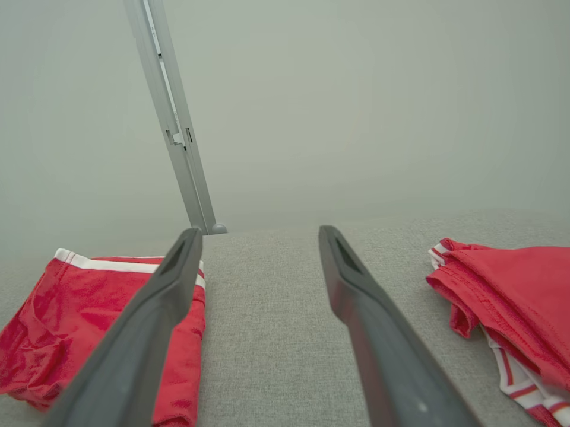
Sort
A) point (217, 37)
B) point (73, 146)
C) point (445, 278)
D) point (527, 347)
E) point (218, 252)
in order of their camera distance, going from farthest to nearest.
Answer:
point (73, 146) > point (217, 37) > point (218, 252) > point (445, 278) > point (527, 347)

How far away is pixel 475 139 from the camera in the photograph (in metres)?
0.683

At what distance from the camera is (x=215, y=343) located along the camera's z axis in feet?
0.869

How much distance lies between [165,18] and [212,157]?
12.21 inches

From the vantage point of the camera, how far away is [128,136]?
27.10 inches

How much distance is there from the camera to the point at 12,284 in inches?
15.40

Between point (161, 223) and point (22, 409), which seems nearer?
point (22, 409)

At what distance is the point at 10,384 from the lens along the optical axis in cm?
18.4

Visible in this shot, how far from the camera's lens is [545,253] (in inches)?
11.83

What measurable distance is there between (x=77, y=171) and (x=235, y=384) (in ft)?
2.501

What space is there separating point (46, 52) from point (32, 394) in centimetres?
76.1

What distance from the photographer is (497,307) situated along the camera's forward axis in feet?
0.773

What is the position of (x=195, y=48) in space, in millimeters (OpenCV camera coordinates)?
(-193, -357, 608)

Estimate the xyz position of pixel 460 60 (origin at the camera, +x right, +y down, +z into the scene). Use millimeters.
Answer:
(350, -306, 617)

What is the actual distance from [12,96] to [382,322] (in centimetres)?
96.6

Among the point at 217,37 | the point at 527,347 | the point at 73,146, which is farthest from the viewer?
the point at 73,146

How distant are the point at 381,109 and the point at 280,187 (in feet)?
0.930

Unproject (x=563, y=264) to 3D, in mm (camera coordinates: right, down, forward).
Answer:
(251, 46, 285)

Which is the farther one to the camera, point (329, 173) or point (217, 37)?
point (329, 173)

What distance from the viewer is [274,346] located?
0.259 metres

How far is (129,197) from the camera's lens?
29.84 inches

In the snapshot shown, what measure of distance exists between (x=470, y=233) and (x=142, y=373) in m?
0.433

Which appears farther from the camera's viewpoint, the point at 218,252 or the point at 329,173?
the point at 329,173
